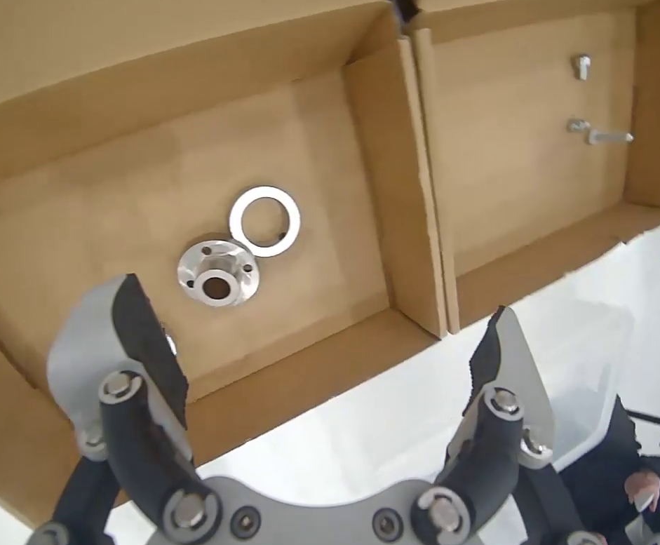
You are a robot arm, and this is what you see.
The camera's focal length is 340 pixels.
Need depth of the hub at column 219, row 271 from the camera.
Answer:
21.6 centimeters
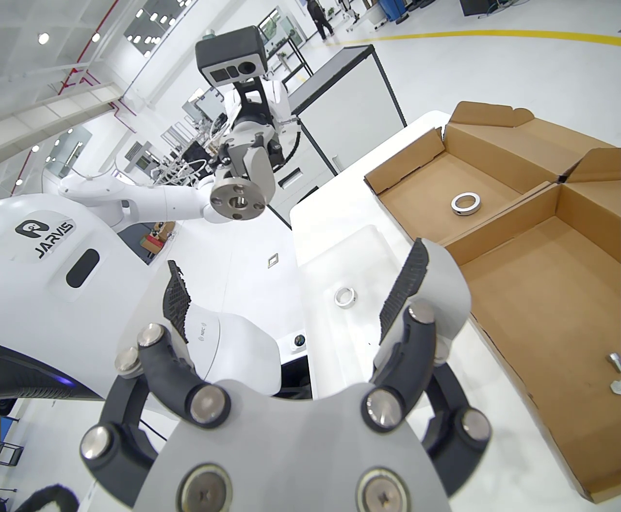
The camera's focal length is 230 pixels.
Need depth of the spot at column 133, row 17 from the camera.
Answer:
445.3 centimeters
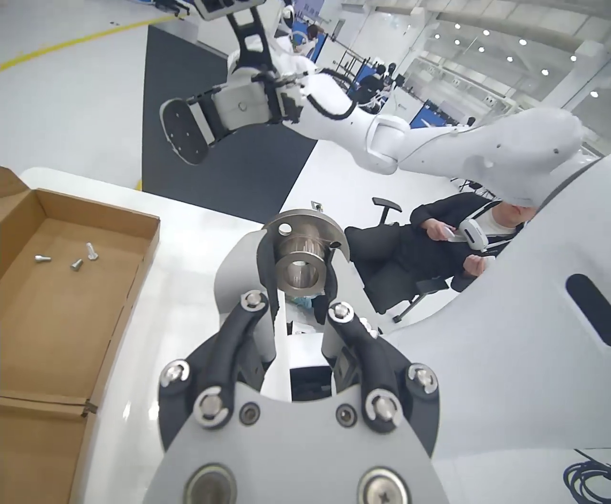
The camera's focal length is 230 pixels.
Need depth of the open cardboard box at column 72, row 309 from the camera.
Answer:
34.0 centimeters
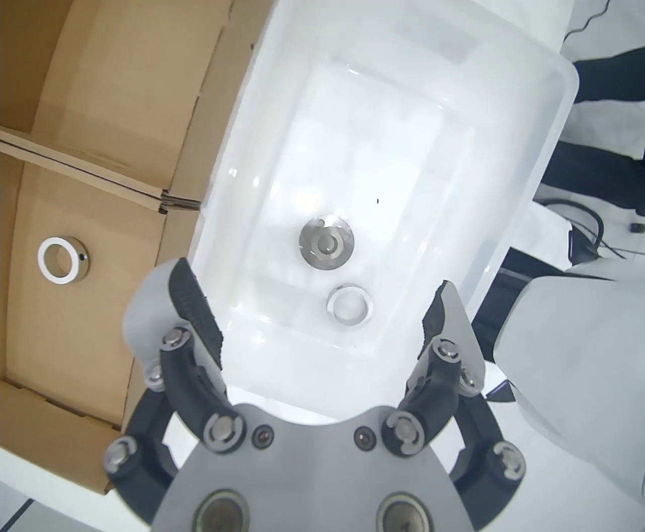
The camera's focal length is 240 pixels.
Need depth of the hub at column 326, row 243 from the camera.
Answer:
22.9 centimeters
